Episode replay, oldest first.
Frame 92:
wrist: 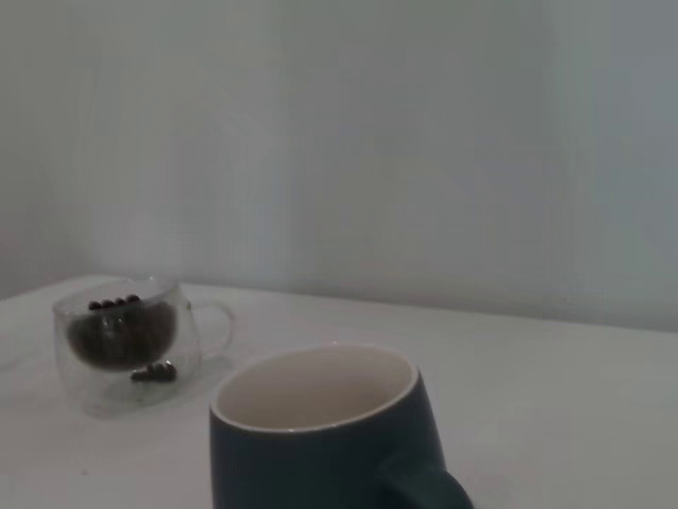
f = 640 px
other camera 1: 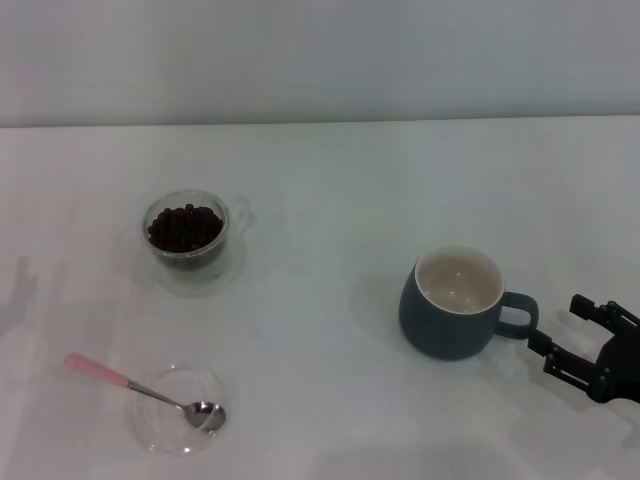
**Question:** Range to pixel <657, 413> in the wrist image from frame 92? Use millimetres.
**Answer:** 351 mm

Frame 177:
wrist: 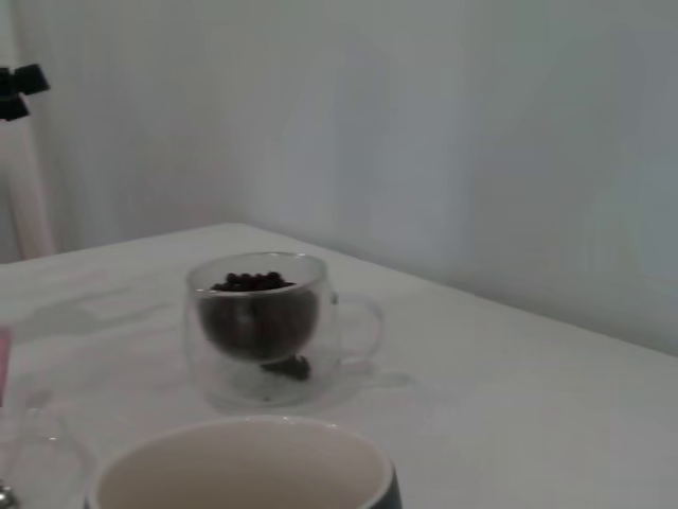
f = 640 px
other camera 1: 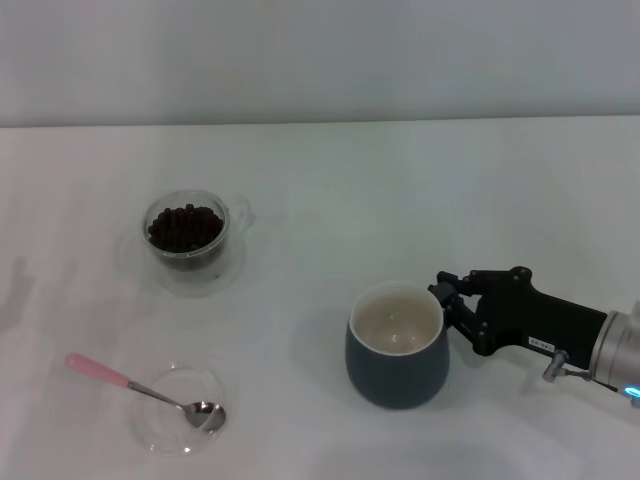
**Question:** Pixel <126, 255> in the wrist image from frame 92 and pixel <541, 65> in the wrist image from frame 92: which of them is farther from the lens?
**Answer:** Pixel <126, 255> in the wrist image from frame 92

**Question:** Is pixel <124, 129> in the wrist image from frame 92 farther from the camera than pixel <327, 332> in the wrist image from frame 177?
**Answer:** Yes

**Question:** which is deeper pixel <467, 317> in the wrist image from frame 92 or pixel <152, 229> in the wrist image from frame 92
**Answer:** Pixel <152, 229> in the wrist image from frame 92

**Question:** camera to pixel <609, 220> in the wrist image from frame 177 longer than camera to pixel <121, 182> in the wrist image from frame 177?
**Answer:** No

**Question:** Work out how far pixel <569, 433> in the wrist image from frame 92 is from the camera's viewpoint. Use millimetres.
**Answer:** 342 mm

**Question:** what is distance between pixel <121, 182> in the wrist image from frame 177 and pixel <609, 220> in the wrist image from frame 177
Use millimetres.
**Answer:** 778 mm

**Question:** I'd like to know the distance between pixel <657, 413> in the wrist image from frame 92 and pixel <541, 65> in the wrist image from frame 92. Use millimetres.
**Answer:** 251 mm

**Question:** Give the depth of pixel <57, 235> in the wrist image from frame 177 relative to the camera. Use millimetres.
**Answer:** 1290 mm

